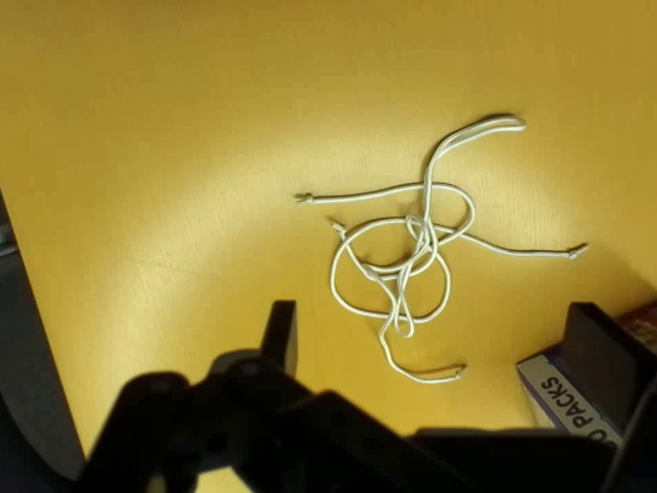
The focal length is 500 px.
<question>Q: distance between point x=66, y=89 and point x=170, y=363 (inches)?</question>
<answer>Just about 13.7in.</answer>
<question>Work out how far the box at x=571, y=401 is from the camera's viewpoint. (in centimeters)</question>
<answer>The box at x=571, y=401 sits about 64.1cm away.</answer>
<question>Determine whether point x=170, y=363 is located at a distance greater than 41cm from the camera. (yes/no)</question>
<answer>yes</answer>
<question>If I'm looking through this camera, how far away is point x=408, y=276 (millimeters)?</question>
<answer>Looks like 641mm.</answer>
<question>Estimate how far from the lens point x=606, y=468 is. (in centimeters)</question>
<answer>The camera is 8.2cm from point x=606, y=468.</answer>
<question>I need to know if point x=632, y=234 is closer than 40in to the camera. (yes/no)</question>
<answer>yes</answer>
